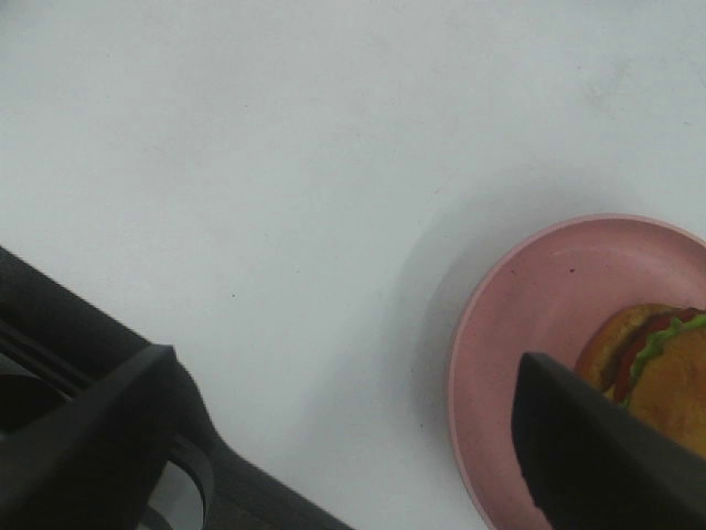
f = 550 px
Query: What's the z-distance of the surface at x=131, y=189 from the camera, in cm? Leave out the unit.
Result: 31.2
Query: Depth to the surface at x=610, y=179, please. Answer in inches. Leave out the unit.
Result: 13.7
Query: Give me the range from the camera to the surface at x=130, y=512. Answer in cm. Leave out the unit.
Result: 9.5
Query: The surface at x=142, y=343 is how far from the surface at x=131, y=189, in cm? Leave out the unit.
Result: 8.6
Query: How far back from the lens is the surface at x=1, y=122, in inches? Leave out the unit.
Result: 12.2
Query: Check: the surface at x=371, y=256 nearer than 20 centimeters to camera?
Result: no
